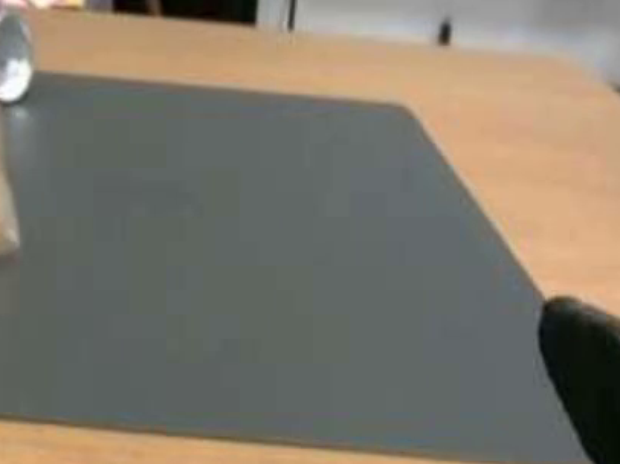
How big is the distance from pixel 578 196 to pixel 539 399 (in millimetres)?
223

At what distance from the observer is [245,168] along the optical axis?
1.542 ft

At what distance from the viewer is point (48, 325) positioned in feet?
0.971

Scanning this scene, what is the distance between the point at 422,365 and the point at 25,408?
158mm

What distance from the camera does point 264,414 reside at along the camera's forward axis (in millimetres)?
272

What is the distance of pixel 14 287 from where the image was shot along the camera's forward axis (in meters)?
0.316

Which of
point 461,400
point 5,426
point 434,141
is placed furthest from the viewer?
point 434,141

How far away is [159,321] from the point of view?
0.311 m

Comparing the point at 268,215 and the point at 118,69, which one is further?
the point at 118,69

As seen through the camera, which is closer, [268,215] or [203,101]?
[268,215]

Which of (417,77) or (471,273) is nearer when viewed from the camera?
(471,273)

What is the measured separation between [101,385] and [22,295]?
0.220 ft

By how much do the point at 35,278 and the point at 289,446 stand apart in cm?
13.9

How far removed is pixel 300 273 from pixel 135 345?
0.097m

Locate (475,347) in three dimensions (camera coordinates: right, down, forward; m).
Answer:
(0.069, 0.037, 0.333)

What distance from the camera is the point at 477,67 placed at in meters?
0.784

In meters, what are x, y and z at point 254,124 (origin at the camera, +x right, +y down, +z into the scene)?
(-0.042, -0.059, 0.549)

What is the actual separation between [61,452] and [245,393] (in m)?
0.073

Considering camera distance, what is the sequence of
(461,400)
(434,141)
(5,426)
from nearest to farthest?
(5,426)
(461,400)
(434,141)

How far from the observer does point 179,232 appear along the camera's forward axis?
0.383 metres

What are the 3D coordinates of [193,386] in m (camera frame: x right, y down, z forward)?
(-0.045, 0.044, 0.279)

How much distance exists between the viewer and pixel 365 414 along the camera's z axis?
282 mm

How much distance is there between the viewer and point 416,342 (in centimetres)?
32.8
